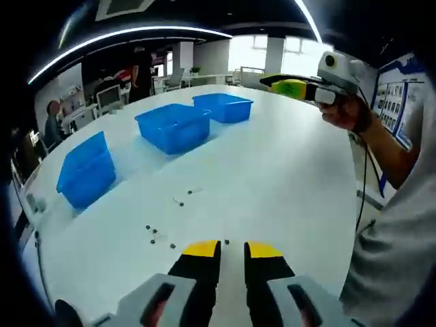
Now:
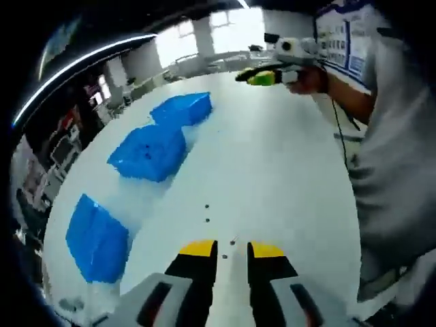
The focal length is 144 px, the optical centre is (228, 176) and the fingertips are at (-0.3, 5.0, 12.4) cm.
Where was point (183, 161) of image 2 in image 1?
[197, 146]
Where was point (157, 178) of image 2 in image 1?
[165, 149]
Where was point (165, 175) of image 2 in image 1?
[175, 151]
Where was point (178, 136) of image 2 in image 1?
[204, 123]
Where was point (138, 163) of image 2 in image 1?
[156, 129]
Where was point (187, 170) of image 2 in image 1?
[196, 155]
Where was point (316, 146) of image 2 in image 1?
[333, 190]
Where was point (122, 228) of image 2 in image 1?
[112, 173]
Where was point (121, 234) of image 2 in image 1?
[109, 176]
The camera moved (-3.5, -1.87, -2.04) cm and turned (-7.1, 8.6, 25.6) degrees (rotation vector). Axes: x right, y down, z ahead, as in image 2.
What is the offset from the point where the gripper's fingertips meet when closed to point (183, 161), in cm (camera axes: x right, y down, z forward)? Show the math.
Same point in image 1: (197, 146)
Lens distortion: small
Without the rotation = (197, 146) rotated by (7.1, -8.6, -25.6) degrees = (158, 148)
Disparity in x = 158 - 183 = -25 px
Pixels from centre = 158 - 228 = -70 px
Depth = (focal length * move right - pixels from centre * move ahead) / disparity = (144 * (-3.5) - (-70) * (-2.04)) / (-25) = (-504 - 142.8) / (-25) = -646.8 / (-25) = 25.9 cm
Right of the camera ≈ -8.4 cm
Down from the camera ≈ -2.9 cm
From the fingertips = (right, down, depth) - fingertips = (-8.4, -2.9, 25.9) - (-0.3, 5.0, 12.4) = (-8.1, -7.9, 13.5) cm
If I closed now, would that point be between the fingertips? no
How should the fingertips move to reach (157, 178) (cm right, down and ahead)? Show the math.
Same point in image 1: (165, 149)
Lens distortion: small
Without the rotation = (165, 149) rotated by (7.1, -8.6, -25.6) degrees = (126, 166)
Disparity in x = 126 - 157 = -31 px
Pixels from centre = 126 - 228 = -102 px
Depth = (focal length * move right - pixels from centre * move ahead) / disparity = (144 * (-3.5) - (-102) * (-2.04)) / (-31) = (-504 - 208.08) / (-31) = -712.08 / (-31) = 23.0 cm
Right of the camera ≈ -12.5 cm
Down from the camera ≈ 0.4 cm
From the fingertips = (right, down, depth) - fingertips = (-12.5, 0.4, 23.0) - (-0.3, 5.0, 12.4) = (-12.2, -4.6, 10.6) cm
If I closed now, would that point be between the fingertips? no
